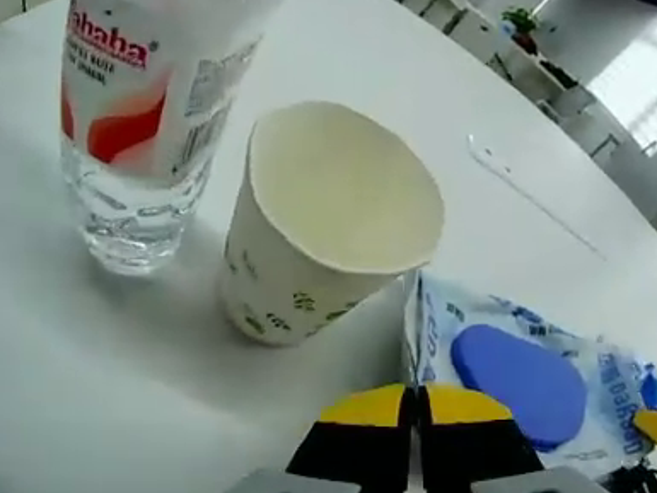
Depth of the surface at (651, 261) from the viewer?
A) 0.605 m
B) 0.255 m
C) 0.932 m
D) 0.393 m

A) 0.605 m

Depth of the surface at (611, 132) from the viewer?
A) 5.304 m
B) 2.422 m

B) 2.422 m

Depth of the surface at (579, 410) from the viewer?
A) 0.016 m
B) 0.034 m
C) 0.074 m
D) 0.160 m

D) 0.160 m

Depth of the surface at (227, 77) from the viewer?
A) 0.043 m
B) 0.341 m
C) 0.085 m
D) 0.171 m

C) 0.085 m

